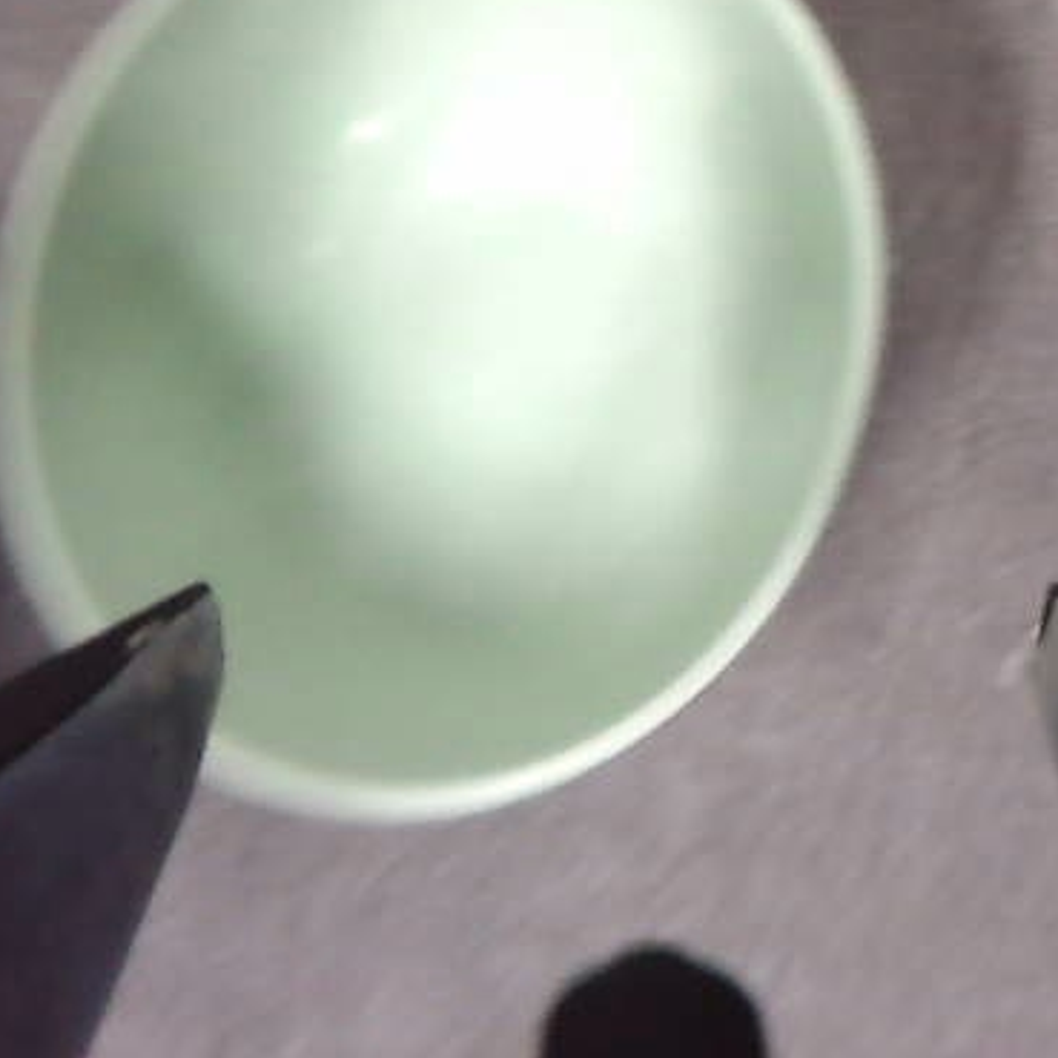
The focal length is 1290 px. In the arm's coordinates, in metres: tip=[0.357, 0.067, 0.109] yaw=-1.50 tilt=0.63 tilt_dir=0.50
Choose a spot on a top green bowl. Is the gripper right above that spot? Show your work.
Top green bowl: at (434, 308)
Going straight down, the gripper lands at: (803, 655)
Error right in the image ~ -0.068 m
Error up in the image ~ 0.061 m
Image right, in the arm's axes = (cos(yaw), sin(yaw)) = (cos(-1.50), sin(-1.50)) = (0.071, -0.997)
Image up, in the arm's axes = (-sin(yaw), cos(yaw)) = (0.997, 0.071)
Move = error right * image right + error up * image up = -0.068 * (0.071, -0.997) + 0.061 * (0.997, 0.071) = (0.056, 0.072) m
Goal = tip + move = (0.357, 0.067) + (0.056, 0.072) = (0.413, 0.139) m
Length of the move = sqrt(0.056**2 + 0.072**2) = 0.091 m
Lined up (within 0.02 m)? 0.091 >= 0.02, so no
